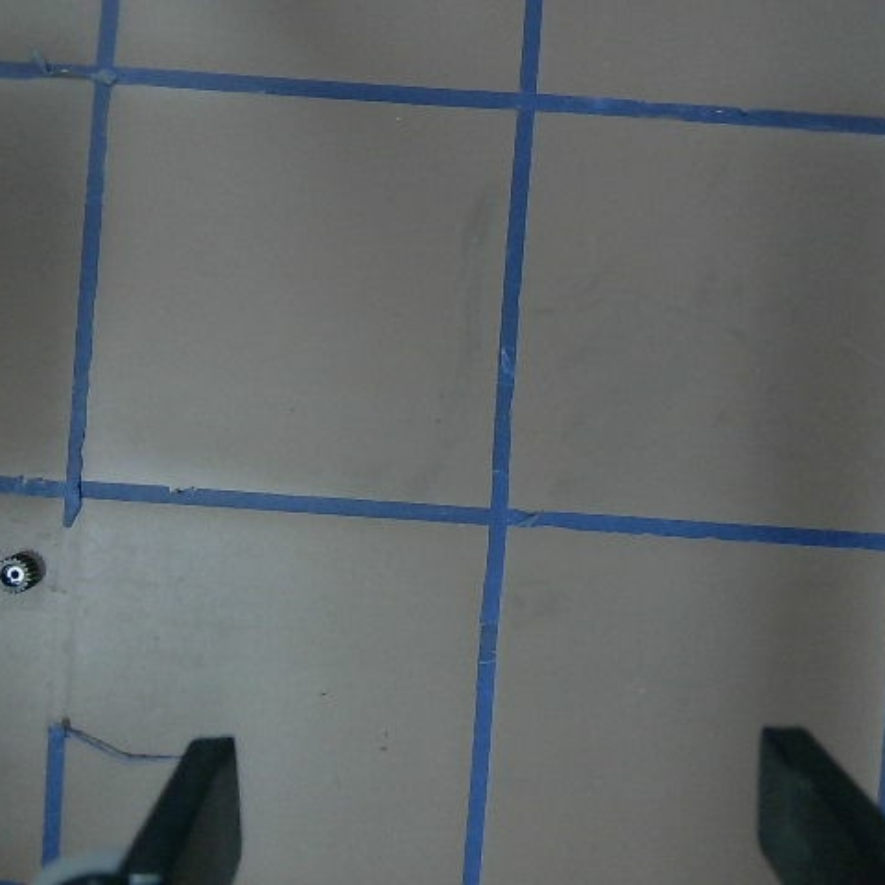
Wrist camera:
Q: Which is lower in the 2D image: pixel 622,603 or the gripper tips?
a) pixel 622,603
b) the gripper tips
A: b)
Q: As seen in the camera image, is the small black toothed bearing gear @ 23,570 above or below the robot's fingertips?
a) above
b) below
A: a)
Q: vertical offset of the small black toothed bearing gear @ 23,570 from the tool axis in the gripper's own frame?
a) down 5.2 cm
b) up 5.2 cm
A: a)
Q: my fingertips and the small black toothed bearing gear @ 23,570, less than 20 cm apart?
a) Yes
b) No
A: b)
